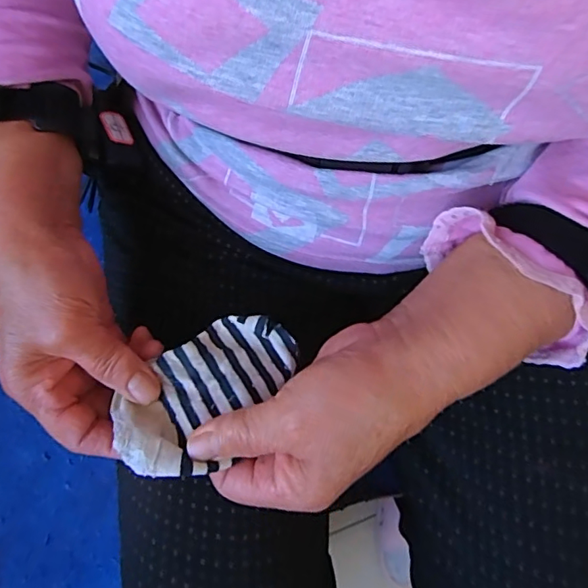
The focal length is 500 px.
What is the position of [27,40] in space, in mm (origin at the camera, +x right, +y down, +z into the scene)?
(-162, -155, 263)

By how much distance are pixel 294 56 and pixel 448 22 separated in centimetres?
5.6

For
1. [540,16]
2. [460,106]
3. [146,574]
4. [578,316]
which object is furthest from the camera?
[146,574]

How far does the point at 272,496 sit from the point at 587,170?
0.219m

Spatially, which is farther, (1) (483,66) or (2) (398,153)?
(2) (398,153)

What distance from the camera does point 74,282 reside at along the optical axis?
0.797 feet

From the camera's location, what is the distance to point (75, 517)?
0.416 m

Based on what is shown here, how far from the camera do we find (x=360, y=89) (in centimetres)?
20.3

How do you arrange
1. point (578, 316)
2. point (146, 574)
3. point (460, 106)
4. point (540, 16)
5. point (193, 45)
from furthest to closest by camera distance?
point (146, 574) → point (578, 316) → point (460, 106) → point (193, 45) → point (540, 16)

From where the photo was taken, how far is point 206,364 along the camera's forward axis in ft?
0.891

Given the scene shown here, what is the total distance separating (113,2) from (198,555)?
0.282 metres

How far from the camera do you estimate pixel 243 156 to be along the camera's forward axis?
0.280 meters

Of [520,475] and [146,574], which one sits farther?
[520,475]

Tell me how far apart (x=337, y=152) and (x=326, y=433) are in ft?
0.434

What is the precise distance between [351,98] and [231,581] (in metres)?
0.255

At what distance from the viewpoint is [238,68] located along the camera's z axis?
19.6 cm

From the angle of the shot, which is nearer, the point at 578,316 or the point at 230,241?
the point at 578,316

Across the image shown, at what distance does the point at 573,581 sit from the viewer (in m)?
0.330

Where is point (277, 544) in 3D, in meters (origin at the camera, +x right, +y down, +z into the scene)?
(-0.013, 0.139, 0.303)

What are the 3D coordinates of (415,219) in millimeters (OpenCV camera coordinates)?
(65, -45, 294)

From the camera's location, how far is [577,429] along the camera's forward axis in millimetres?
347

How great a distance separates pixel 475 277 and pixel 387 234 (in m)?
0.059

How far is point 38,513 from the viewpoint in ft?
1.335
